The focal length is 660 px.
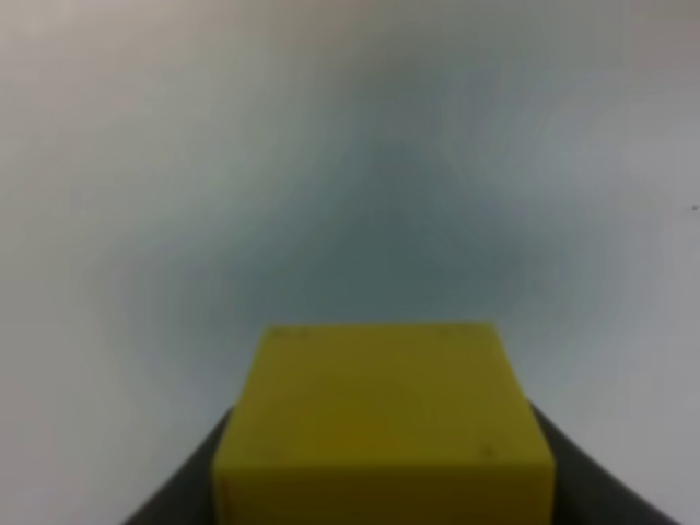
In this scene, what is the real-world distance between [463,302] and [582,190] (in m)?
0.058

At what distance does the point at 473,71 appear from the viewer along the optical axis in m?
0.210

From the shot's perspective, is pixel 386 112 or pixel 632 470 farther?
pixel 386 112

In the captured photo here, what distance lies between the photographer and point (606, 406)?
0.277m

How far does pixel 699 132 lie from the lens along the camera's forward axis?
0.236 meters

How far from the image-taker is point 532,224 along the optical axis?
9.29 inches

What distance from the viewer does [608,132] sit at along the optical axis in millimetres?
228

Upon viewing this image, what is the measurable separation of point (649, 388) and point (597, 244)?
2.98 inches

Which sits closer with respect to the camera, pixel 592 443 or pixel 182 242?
pixel 182 242

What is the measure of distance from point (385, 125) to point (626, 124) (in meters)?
0.085

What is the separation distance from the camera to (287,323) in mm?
233

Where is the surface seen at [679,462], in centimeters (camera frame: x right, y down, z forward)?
(4.7, 2.8, 9.4)

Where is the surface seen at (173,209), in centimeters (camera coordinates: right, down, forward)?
(-5.5, -1.8, 20.7)

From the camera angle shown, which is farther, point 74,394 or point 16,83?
point 74,394

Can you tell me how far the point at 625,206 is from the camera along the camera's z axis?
24.1 centimetres

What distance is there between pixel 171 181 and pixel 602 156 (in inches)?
5.75

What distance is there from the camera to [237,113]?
0.654 feet

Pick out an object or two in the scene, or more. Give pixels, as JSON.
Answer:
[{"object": "loose yellow cube", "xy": [383, 421]}]
